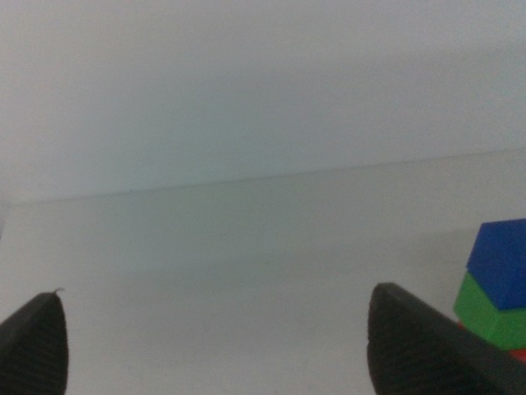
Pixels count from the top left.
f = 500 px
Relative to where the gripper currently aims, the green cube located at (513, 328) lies 0.247 m to the right and 0.168 m down.
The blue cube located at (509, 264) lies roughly 0.337 m from the fingertips.
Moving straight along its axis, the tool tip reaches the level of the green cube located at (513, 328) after 0.235 m.
